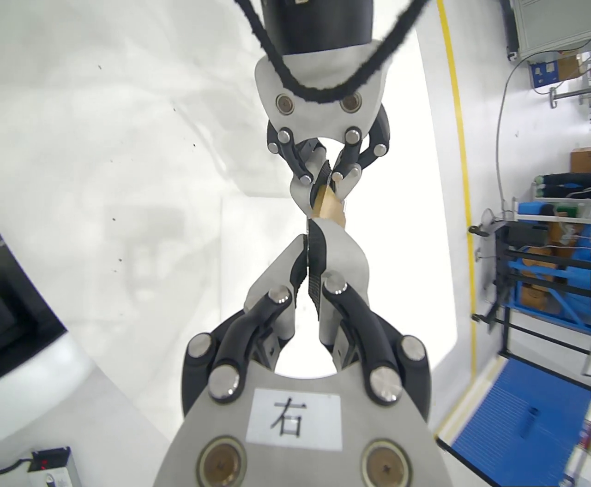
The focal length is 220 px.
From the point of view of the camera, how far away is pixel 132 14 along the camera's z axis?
18.5cm

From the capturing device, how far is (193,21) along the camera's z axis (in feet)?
0.687

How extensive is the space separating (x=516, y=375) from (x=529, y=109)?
3.141 m

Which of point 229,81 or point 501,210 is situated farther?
point 501,210

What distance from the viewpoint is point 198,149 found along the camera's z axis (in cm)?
23.2

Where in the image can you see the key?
[308, 232]

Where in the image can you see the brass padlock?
[329,209]

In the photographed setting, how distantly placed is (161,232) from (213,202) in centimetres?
6.4

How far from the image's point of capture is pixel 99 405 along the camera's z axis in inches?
33.06

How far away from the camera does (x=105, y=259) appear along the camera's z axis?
209mm

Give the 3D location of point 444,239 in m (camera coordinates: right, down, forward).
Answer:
(0.310, 0.012, 0.462)

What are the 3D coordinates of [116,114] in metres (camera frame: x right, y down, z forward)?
(-0.177, -0.115, 0.195)

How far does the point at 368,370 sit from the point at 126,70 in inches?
11.91

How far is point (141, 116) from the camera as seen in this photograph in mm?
205

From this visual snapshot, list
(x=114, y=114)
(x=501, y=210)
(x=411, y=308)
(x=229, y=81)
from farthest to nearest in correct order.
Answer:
1. (x=501, y=210)
2. (x=411, y=308)
3. (x=229, y=81)
4. (x=114, y=114)

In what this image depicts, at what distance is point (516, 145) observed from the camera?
2233mm

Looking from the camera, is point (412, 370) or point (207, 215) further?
point (207, 215)

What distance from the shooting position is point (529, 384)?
7.127ft

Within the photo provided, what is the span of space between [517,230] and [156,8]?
2.599 meters
